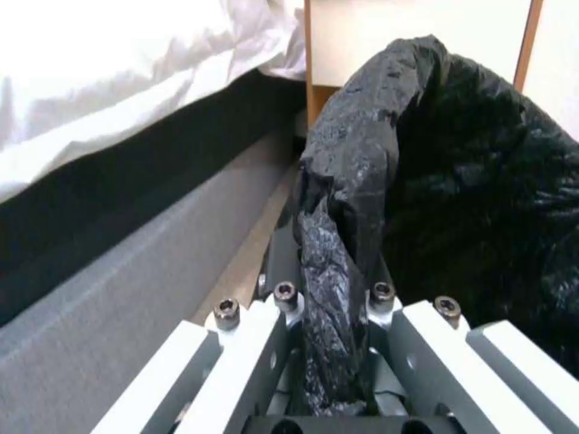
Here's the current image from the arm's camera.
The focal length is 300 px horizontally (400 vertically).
Give me the range from the camera to point (506, 43). Reply in plain English. -> From where the picture was taken, point (506, 43) is about 45.1 cm away.
For this image, determine the depth of the trash bin @ (458, 175). Reply in plain English. -> Judging by eye, the trash bin @ (458, 175) is 19.1 cm from the camera.
I need the actual distance from point (503, 146) to point (455, 141), not the on-screen one. Reply in plain English. -> The Euclidean distance from point (503, 146) to point (455, 141) measures 3.2 cm.
I'd like the distance from the camera to point (79, 100). Reply in plain English. -> Measured from the camera, point (79, 100) is 31.9 cm away.
Using depth, how far is the trash bin @ (458, 175) from point (564, 255)? Reply in plain English. -> Measured in 3D, the distance from the trash bin @ (458, 175) to point (564, 255) is 7.8 cm.
For point (564, 255) and point (165, 108), whose distance to the camera is larger? Reply in plain English. -> Checking point (564, 255) against point (165, 108), the farther from the camera turns out to be point (165, 108).
What's the z-distance of point (503, 146) from the camera? Reply in plain English. -> Looking through the camera, point (503, 146) is about 18.4 cm away.
